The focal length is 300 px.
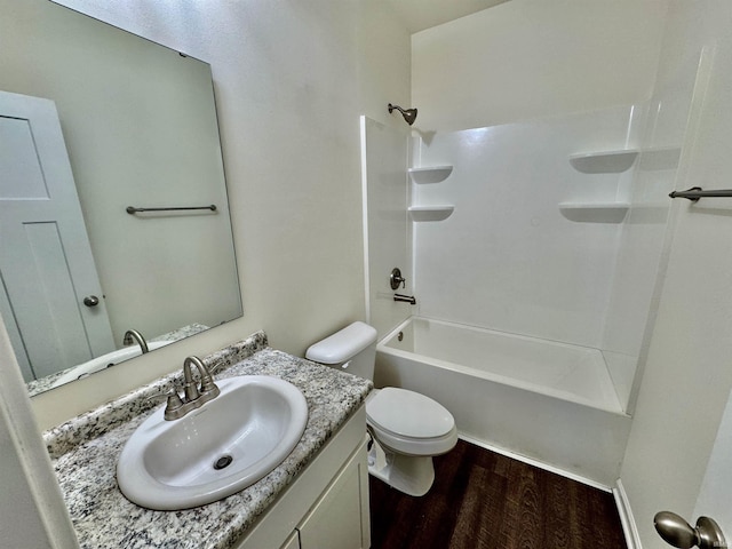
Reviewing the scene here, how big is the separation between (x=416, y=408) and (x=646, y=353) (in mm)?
1040

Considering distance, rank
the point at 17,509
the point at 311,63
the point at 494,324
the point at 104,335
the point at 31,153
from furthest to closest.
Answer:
the point at 494,324
the point at 311,63
the point at 104,335
the point at 31,153
the point at 17,509

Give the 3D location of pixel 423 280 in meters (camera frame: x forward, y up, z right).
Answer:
(2.54, -0.05, 0.49)

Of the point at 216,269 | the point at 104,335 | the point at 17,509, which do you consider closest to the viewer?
the point at 17,509

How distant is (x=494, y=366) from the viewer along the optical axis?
7.49ft

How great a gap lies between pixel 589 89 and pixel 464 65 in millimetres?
789

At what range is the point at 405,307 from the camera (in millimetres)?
2498

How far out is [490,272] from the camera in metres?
2.27

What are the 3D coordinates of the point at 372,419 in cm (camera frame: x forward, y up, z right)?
(148, -71, 3)

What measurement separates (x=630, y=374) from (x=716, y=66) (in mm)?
1240

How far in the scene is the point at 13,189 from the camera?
2.11ft

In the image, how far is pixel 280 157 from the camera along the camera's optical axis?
1.24 metres

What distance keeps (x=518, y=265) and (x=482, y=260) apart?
0.83 ft

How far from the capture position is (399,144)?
214cm

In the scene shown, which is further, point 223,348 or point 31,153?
point 223,348

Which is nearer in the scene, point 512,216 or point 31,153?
point 31,153

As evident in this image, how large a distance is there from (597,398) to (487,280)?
0.97 meters

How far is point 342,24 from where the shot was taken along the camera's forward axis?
1.49 metres

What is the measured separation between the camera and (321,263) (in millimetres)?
1523

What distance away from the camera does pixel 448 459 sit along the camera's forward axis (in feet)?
5.62

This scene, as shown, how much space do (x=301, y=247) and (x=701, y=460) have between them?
147cm

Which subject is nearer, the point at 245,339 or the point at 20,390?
the point at 20,390

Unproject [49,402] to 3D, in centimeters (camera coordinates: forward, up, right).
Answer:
(71, -30, -75)
